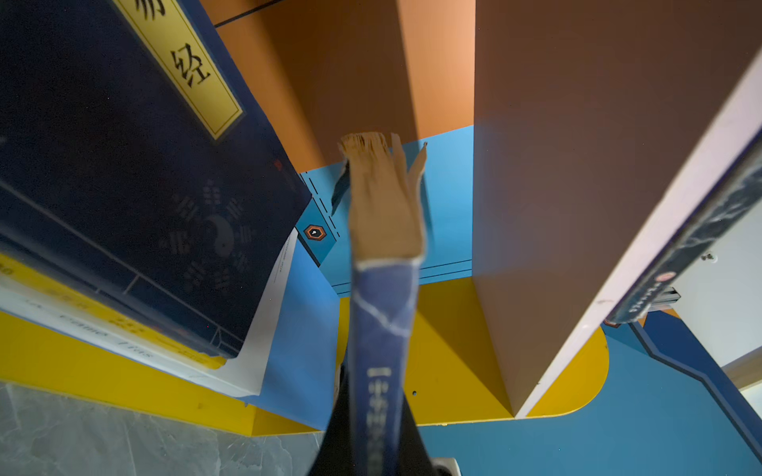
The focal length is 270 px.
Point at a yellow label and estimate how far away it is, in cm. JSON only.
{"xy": [157, 18], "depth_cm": 12.7}
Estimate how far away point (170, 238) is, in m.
0.13
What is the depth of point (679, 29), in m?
0.07
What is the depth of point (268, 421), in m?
0.42
